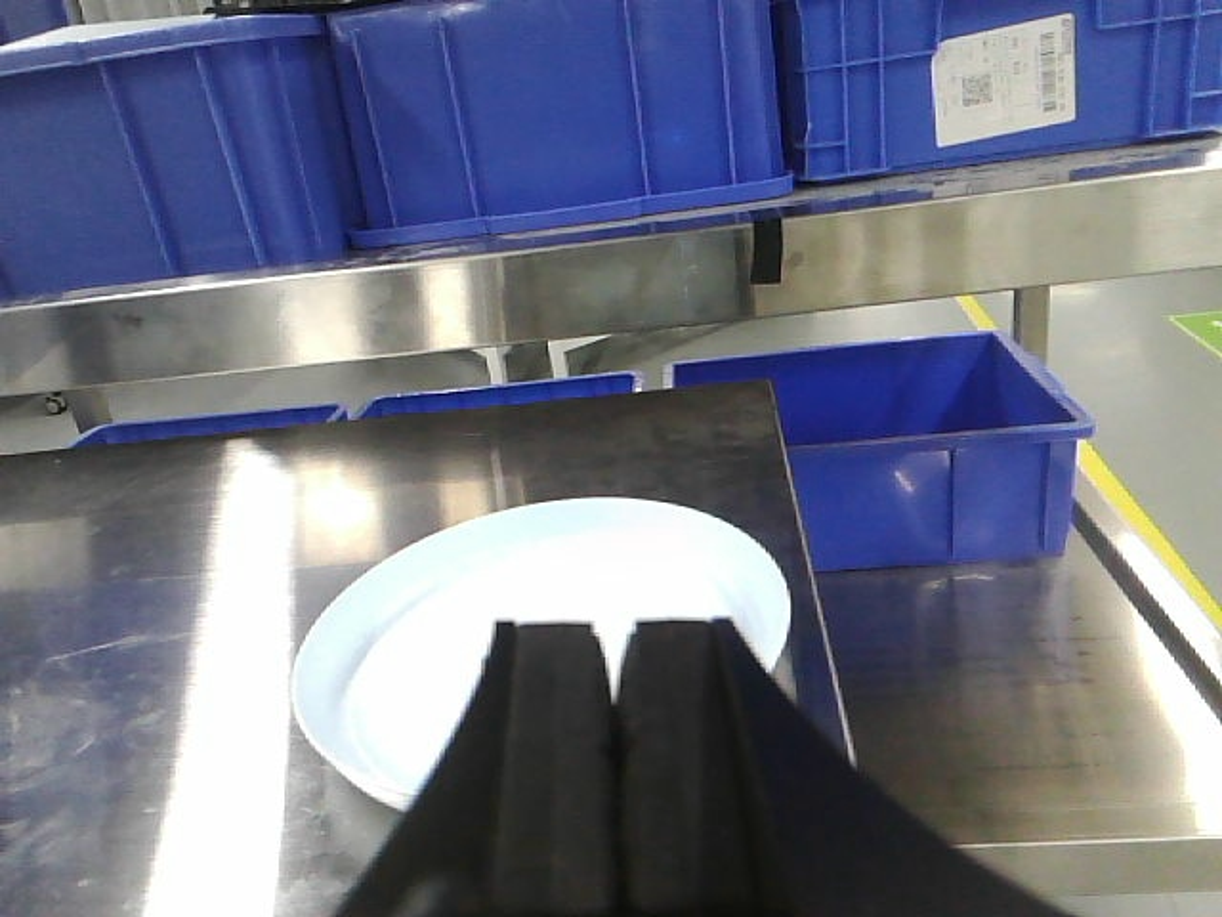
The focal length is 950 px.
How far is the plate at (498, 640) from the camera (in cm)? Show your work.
Physical span ≈ 18.2 cm
Opposite edges: (296, 717), (757, 543)
Span in the image = √((757 - 296)² + (717 - 543)²) = 493 px
Distance = focal length × physical span / span in the image = 950 × 18.2 / 493 = 35.1 cm
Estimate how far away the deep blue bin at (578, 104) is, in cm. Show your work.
Physical span ≈ 32.7 cm
Opposite edges: (350, 129), (773, 84)
Span in the image = √((773 - 350)² + (129 - 84)²) = 425 px
Distance = focal length × physical span / span in the image = 950 × 32.7 / 425 = 73.1 cm
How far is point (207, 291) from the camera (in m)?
0.59
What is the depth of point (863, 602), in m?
1.11
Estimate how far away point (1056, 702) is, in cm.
90.2
